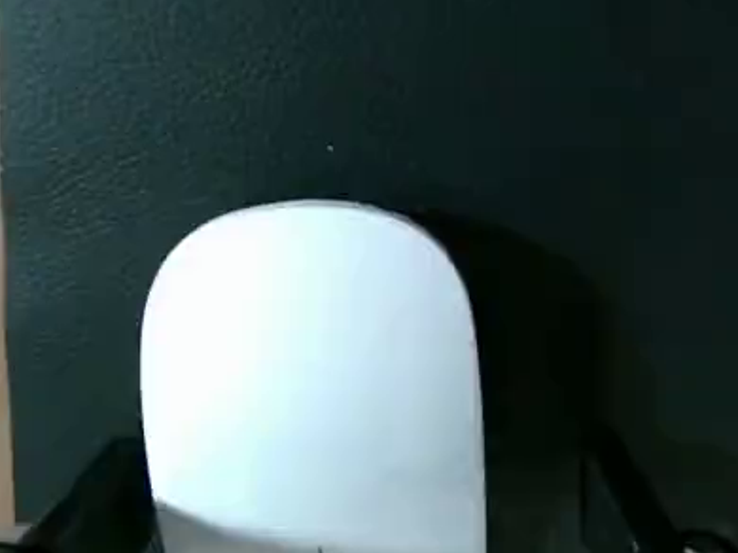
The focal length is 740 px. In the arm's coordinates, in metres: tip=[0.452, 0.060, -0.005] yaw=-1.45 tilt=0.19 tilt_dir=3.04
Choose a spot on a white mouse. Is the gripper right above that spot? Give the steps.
White mouse: at (309, 366)
Where the gripper would land: (371, 438)
Offset right in the image ≈ -0.005 m
Offset up in the image ≈ 0.037 m
Image right, in the arm's axes = (cos(yaw), sin(yaw)) = (cos(-1.45), sin(-1.45)) = (0.121, -0.993)
Image up, in the arm's axes = (-sin(yaw), cos(yaw)) = (0.993, 0.121)
Move = offset right * image right + offset up * image up = -0.005 * (0.121, -0.993) + 0.037 * (0.993, 0.121) = (0.036, 0.009) m
Target = tip + move = (0.452, 0.060) + (0.036, 0.009) = (0.488, 0.069) m
Length of the move = sqrt(0.036^2 + 0.009^2) = 0.037 m
Lined up (within 0.02 m)? 0.037 >= 0.02, so no
